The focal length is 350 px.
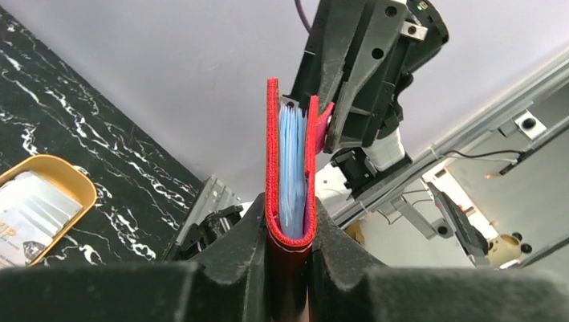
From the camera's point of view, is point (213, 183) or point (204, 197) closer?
point (204, 197)

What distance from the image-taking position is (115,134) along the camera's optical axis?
27.70 inches

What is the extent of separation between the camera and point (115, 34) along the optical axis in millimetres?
727

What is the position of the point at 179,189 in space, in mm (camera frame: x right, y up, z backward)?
(-224, -61, -749)

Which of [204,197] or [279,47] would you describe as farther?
[204,197]

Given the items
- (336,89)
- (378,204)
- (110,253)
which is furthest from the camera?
(378,204)

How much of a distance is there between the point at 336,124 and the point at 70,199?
47.4cm

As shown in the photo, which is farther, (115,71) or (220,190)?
(220,190)

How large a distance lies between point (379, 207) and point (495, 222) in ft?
8.530

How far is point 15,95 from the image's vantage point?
575mm

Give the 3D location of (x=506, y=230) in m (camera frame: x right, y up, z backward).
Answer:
(1.831, -0.577, -2.794)

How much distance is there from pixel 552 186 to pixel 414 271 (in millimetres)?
3501

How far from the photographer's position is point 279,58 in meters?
0.725

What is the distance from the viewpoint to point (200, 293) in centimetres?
3.6

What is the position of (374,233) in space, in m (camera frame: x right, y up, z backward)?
(0.829, -0.664, -3.177)

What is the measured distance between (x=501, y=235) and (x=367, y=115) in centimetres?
300.8

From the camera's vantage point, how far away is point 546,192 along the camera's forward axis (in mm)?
2765

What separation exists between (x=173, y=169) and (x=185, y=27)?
0.994 feet

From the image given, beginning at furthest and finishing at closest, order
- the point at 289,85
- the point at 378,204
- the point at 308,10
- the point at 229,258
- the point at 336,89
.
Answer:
1. the point at 378,204
2. the point at 289,85
3. the point at 308,10
4. the point at 336,89
5. the point at 229,258

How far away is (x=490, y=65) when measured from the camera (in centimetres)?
71.9

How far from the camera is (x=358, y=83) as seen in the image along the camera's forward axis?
207mm

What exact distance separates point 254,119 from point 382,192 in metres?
0.352

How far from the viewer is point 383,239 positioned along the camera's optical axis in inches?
121.62
